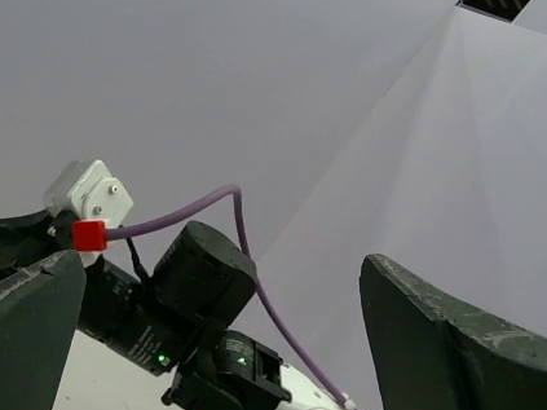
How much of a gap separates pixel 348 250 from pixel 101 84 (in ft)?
1.95

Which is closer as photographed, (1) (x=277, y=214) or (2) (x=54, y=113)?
(2) (x=54, y=113)

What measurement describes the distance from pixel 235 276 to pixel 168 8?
557 mm

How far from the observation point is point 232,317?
0.39 m

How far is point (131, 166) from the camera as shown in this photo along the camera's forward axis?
35.10 inches

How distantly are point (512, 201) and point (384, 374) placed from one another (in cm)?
85.2

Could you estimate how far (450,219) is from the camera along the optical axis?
37.46 inches

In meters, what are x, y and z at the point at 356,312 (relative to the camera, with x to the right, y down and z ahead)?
(0.164, 0.215, 1.029)

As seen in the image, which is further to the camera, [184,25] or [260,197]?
[260,197]

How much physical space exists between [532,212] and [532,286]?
4.78 inches

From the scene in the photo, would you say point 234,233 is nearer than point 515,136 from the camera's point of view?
No

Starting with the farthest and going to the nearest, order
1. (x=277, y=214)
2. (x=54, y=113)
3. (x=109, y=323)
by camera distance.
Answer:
1. (x=277, y=214)
2. (x=54, y=113)
3. (x=109, y=323)

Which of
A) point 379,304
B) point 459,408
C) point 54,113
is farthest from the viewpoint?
point 54,113

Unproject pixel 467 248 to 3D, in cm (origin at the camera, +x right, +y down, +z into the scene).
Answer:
(34.0, 7.8, 91.7)

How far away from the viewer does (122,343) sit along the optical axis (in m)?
0.37

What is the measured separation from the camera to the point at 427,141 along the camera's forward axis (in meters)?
1.03

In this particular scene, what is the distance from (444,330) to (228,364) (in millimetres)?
314

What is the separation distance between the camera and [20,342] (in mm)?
105

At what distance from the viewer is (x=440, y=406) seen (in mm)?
92

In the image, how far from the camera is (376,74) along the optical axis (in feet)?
3.54

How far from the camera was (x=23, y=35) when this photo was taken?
0.68m

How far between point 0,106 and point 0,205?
173mm

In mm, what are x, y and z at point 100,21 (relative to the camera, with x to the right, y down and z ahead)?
(-255, -270, 729)
